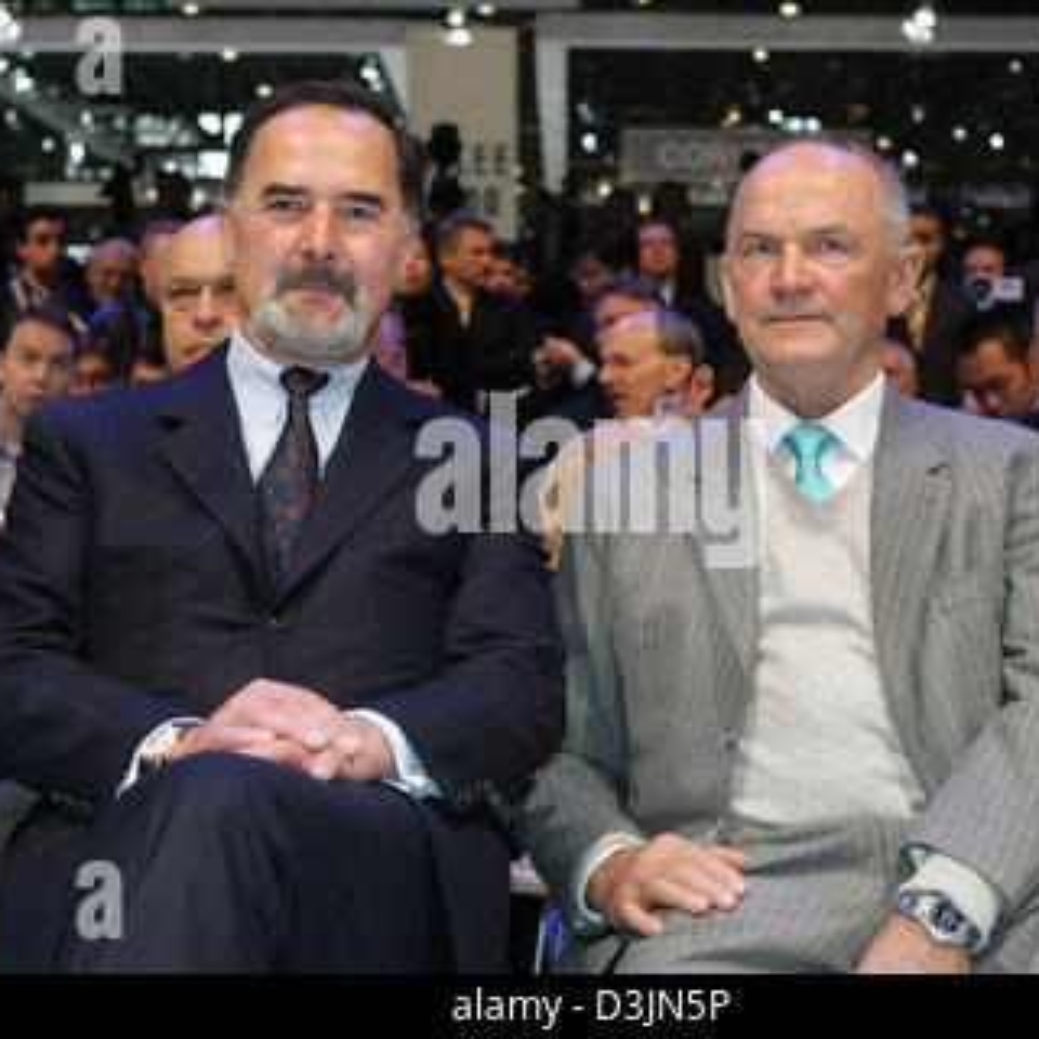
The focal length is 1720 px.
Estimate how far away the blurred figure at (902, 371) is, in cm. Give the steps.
Opposite edges: (894, 339), (905, 394)
Real size: about 17.5 cm
Size in pixels = sqrt((905 - 894)^2 + (394 - 339)^2) = 56 px
Depth = focal length * real size / size in pixels = 1720 * 17.5 / 56 = 537.5 cm
